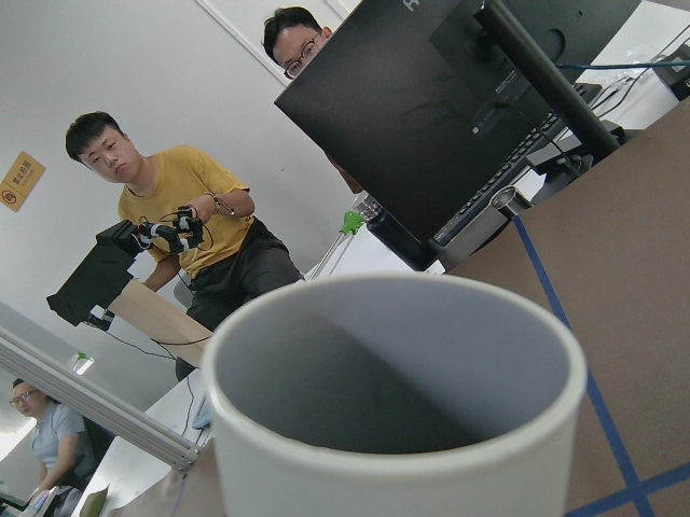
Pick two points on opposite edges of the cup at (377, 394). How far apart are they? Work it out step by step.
Physical size ≈ 7.5 cm
Opposite edges: (208, 394), (582, 394)
Size in pixels = 582 - 208 = 374 px
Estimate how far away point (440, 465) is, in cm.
8.2
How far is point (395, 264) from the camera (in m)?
1.15
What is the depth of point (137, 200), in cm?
203.5
